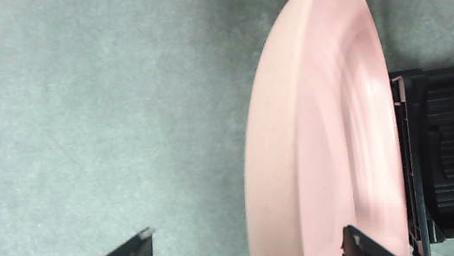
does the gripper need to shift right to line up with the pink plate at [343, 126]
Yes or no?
Yes

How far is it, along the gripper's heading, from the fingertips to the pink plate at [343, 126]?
~11.6 centimeters

